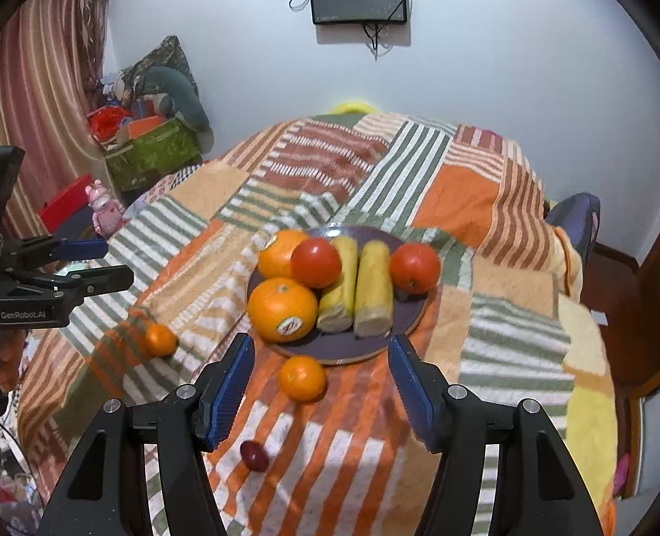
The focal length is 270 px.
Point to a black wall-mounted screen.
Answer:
(356, 4)

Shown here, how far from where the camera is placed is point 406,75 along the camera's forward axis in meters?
0.921

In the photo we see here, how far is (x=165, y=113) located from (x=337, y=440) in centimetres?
166.7

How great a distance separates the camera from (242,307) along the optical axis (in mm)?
272

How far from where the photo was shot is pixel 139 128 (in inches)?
39.03

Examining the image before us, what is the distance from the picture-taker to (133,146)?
1.001 metres

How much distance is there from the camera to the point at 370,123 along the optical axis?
49.6 centimetres

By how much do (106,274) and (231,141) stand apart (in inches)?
60.55

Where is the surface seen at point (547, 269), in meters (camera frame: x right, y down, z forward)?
(0.344, 0.000, 0.322)

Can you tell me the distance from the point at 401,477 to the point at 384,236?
0.262 meters

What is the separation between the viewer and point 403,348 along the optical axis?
0.101 metres

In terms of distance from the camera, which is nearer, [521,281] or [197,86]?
[521,281]

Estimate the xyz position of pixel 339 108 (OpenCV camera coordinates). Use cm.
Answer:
(5.3, -75.5, 111.0)

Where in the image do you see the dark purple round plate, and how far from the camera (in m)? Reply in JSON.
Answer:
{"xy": [373, 349], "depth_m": 0.218}

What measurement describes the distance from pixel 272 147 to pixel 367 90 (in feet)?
2.804

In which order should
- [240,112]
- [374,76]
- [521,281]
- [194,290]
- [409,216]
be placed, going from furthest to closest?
[240,112] → [374,76] → [409,216] → [194,290] → [521,281]

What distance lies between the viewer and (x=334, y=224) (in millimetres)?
353

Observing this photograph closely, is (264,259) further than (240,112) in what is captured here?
No

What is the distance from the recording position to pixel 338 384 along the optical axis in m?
0.206

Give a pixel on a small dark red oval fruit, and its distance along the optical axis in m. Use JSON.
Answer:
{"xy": [254, 455], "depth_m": 0.153}
